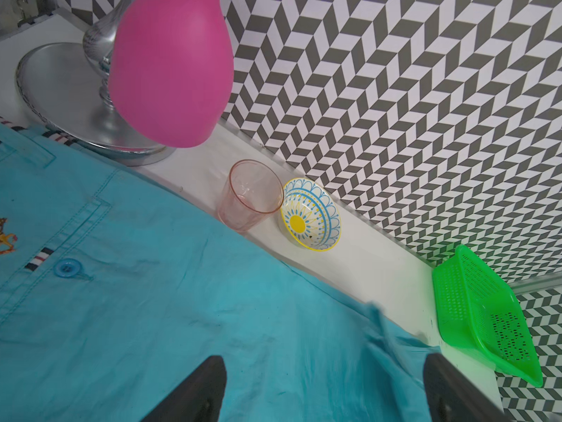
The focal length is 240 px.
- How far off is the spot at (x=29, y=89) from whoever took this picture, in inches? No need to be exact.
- 12 inches, roughly.
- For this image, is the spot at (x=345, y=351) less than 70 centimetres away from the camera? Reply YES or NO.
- YES
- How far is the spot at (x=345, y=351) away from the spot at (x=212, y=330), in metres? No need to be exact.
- My estimate is 0.22 metres.
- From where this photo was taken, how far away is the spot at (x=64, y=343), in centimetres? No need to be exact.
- Looks like 23 centimetres.
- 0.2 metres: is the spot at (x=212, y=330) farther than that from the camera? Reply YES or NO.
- YES
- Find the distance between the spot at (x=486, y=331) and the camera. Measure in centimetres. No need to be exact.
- Its depth is about 65 centimetres.
